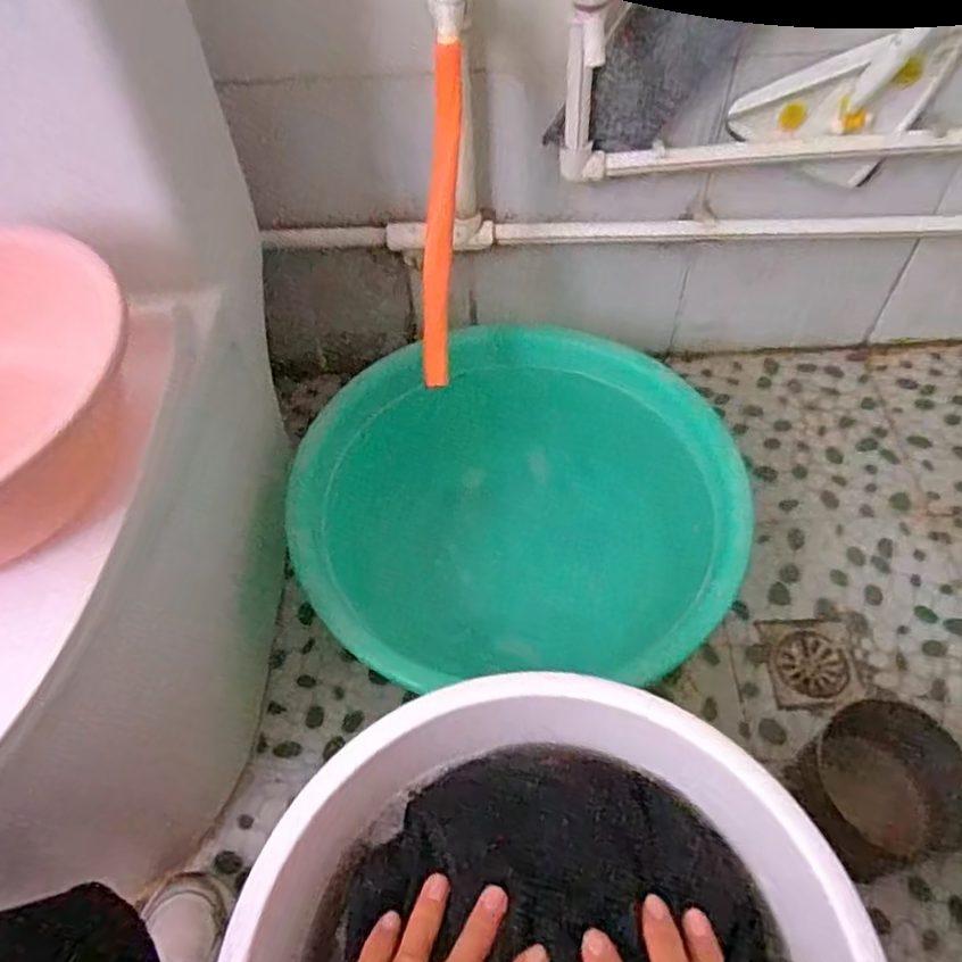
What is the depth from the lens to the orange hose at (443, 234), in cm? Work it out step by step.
Opposite edges: (450, 41), (432, 387)
Actual span across the line of sight ~ 33.5 cm
Apparent span = sqrt((450 - 432)**2 + (387 - 41)**2) = 346 px
Focal length ~ 730 px
Distance = focal length * actual span / apparent span = 730 * 33.5 / 346 = 70.7 cm
